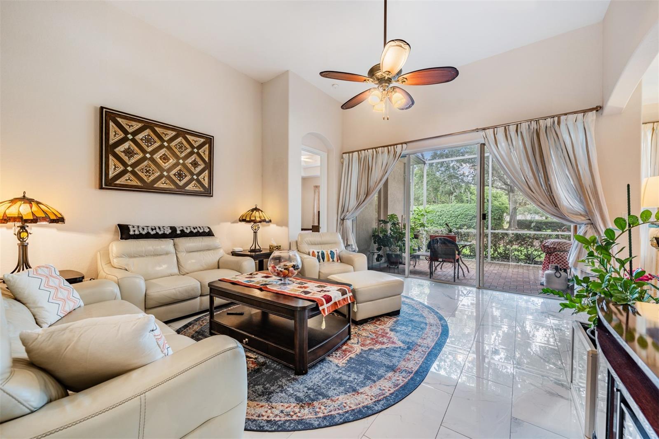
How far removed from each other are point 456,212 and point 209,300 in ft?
12.6

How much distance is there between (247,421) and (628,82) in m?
4.16

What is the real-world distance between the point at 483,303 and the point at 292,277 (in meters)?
2.56

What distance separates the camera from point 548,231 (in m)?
3.72

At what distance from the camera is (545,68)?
3475mm

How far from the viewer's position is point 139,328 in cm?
93

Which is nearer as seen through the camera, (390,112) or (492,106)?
(492,106)

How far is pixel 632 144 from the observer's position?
2922mm

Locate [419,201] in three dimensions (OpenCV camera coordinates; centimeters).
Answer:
(163, -32, 475)

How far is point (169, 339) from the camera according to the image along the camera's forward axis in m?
1.55

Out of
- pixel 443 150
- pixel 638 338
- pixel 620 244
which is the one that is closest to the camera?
pixel 638 338

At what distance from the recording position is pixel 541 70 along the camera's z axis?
11.5 ft

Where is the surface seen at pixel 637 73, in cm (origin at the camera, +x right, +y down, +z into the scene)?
(273, -130, 233)

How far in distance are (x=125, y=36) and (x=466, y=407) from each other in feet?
15.9

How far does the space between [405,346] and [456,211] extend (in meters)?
2.79

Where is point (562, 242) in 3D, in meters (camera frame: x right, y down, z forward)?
(3.22, 0.32, 3.64)

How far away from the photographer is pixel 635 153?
2914mm

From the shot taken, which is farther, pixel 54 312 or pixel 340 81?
pixel 340 81

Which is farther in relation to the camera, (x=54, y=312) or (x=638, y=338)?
(x=54, y=312)

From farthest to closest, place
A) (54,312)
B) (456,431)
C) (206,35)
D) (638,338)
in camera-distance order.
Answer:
(206,35), (54,312), (456,431), (638,338)

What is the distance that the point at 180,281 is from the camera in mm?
2824

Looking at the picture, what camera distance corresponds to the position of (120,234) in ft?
9.84

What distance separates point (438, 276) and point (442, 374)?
9.60 ft
